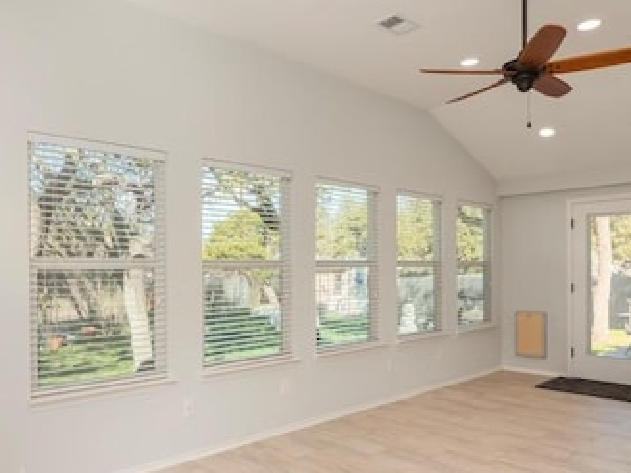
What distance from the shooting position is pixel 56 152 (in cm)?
316

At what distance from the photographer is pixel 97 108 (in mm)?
3331

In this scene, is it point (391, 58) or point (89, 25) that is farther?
point (391, 58)

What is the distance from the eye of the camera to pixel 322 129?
4868 millimetres

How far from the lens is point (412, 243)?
5.94 m

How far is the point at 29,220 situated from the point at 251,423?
7.39ft

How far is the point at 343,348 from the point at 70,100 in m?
3.10

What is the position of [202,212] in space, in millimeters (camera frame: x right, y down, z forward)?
(-838, -164, 3883)

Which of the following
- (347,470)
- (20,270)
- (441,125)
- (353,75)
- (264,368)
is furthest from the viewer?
(441,125)

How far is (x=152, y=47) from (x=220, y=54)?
57 centimetres

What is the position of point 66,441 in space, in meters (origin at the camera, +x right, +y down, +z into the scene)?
(-1.52, 1.25, 3.03)

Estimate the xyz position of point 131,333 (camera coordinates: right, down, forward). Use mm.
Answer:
(-1241, 658, 3448)

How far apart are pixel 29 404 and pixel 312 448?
206 centimetres

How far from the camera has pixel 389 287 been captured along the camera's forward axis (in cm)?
544

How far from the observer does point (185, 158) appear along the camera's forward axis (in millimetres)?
3773

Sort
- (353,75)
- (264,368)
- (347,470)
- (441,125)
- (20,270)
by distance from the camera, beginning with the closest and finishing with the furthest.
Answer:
(20,270), (347,470), (264,368), (353,75), (441,125)

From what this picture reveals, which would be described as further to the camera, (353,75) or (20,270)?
(353,75)

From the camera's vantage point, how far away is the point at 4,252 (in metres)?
2.84

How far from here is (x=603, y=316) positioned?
6.67 m

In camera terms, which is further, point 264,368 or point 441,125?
point 441,125

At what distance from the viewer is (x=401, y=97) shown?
5.66 metres

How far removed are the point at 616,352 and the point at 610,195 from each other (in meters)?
1.82

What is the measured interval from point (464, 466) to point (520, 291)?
4.04m
